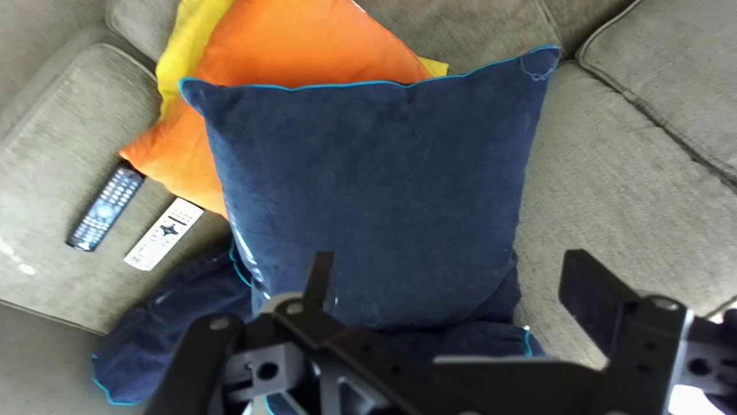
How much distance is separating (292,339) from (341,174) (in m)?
0.368

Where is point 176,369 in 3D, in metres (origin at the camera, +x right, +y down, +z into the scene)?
(-0.042, 0.034, 0.092)

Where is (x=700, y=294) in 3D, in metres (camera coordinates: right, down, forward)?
(0.441, 0.112, 0.567)

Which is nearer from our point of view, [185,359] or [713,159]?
[185,359]

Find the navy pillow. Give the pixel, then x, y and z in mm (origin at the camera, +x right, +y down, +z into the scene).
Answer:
(369,196), at (-3, -17, 479)

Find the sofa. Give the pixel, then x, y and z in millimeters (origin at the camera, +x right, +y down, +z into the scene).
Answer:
(610, 202), at (354, -12, 626)

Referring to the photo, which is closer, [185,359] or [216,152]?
[185,359]

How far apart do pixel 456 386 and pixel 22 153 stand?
848mm

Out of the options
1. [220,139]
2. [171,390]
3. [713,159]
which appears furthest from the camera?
[713,159]

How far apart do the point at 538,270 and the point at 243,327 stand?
0.618 meters

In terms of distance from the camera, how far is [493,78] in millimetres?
481

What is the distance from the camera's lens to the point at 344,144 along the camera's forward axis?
1.516 feet

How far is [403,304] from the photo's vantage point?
1.905 feet

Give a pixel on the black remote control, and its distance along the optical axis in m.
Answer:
(107, 208), 0.770 m

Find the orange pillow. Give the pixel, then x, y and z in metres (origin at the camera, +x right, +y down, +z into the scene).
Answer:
(311,49), at (-0.074, -0.199, 0.523)

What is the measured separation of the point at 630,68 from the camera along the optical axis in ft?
2.256

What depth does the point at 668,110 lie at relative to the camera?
2.112ft

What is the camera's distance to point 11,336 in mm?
816

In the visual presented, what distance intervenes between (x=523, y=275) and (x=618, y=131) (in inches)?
10.56

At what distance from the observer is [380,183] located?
47.3 centimetres

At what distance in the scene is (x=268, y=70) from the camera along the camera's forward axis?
20.47 inches
